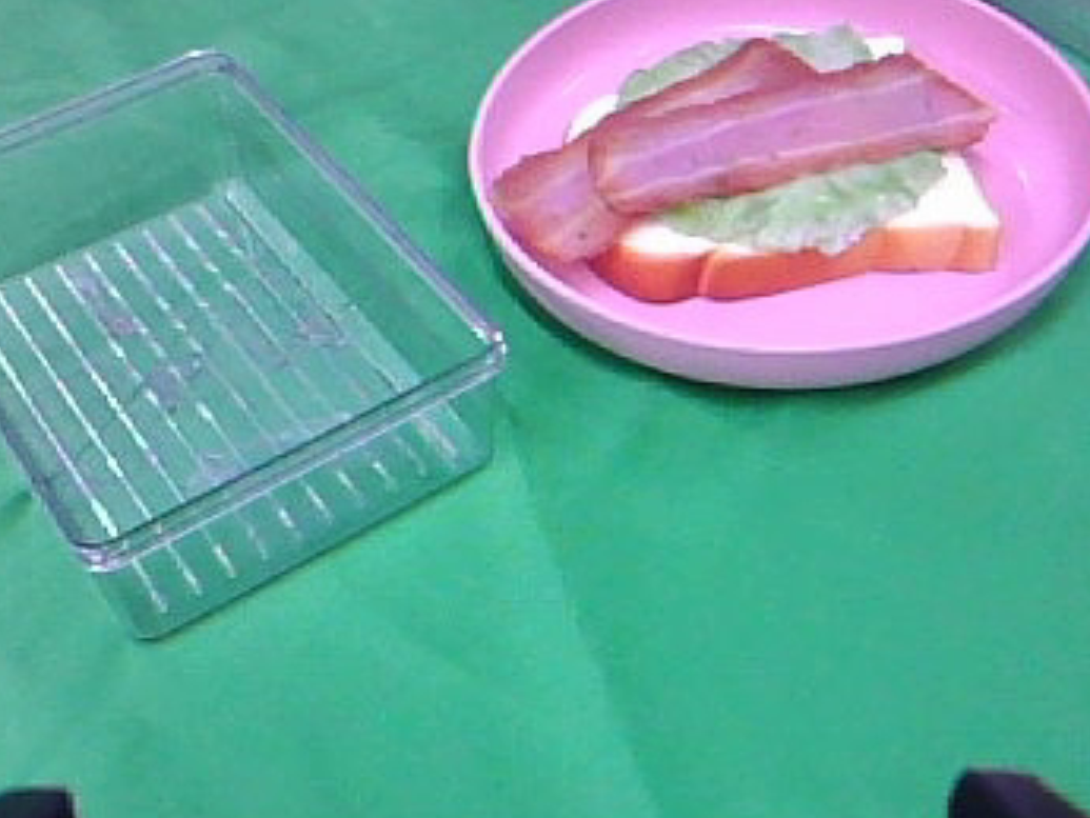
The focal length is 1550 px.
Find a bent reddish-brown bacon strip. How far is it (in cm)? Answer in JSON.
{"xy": [879, 108], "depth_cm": 52.7}
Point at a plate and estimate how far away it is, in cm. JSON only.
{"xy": [851, 330], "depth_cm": 50.1}
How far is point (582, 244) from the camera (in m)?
0.504
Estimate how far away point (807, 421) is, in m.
0.481
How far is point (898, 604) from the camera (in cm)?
43.5
